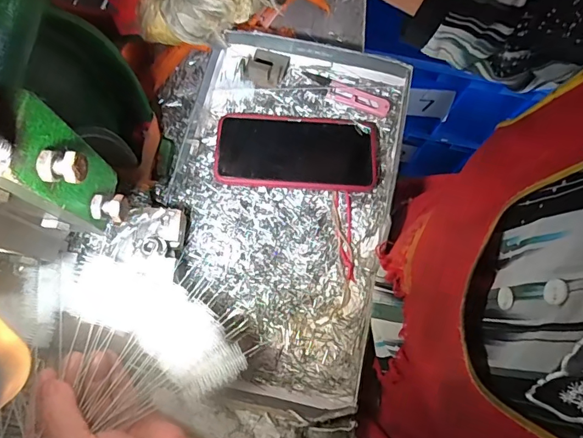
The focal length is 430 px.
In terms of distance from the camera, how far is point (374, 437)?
0.42m

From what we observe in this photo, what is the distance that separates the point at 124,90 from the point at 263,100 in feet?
0.48

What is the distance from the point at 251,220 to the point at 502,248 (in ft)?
0.76

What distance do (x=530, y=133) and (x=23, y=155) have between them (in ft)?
0.93

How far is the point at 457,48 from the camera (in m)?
0.36

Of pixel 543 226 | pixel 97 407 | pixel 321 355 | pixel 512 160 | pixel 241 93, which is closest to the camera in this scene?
pixel 543 226

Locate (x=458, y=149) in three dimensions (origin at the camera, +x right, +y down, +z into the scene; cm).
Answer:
(37.5, -15.7, 97.5)

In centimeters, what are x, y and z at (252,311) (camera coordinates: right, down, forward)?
(-3.7, 8.7, 40.7)

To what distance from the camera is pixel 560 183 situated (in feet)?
0.74

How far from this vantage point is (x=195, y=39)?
1.152ft

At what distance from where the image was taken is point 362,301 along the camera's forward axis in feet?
1.38

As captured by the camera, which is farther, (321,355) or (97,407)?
(321,355)

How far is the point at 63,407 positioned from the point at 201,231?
0.18 metres

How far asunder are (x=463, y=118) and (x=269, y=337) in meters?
0.67

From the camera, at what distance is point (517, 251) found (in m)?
0.25

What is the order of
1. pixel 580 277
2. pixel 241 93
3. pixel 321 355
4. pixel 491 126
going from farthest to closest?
pixel 491 126, pixel 241 93, pixel 321 355, pixel 580 277

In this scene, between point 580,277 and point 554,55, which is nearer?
point 580,277

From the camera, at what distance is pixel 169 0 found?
330mm

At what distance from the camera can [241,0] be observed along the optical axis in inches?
10.95

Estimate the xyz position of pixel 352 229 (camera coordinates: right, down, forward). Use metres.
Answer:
(0.061, 0.011, 0.438)

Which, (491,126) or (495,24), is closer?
(495,24)

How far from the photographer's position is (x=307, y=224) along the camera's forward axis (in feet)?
1.43

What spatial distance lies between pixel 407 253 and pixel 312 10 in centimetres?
31.4
